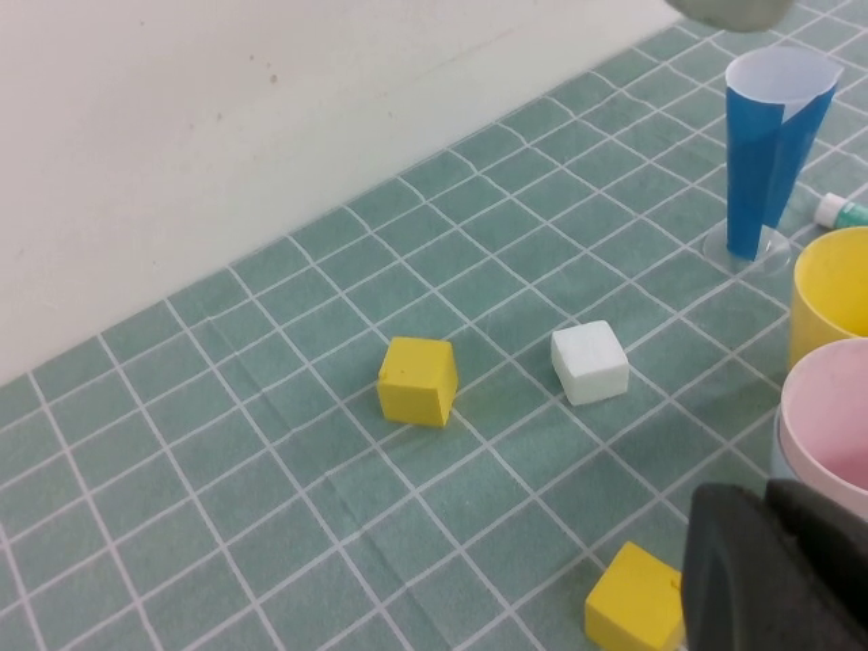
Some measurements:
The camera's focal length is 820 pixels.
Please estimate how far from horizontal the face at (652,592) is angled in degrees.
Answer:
1
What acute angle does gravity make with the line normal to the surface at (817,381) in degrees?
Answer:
75
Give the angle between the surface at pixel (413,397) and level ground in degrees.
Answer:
90
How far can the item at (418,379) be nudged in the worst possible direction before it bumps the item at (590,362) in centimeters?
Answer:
5.4
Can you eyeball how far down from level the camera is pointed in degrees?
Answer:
44
